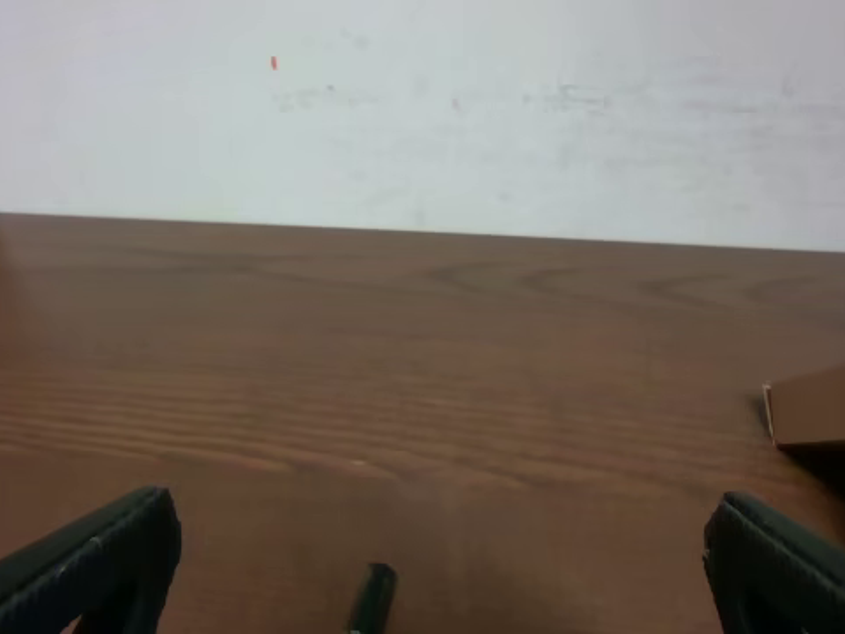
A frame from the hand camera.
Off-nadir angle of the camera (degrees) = 58
